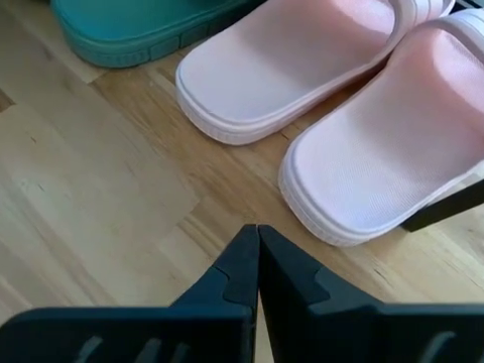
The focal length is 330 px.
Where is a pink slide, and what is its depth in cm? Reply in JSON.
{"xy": [449, 109], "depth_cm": 23.0}
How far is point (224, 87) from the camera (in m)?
0.211
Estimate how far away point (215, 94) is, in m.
0.207
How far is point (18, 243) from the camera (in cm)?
18.7
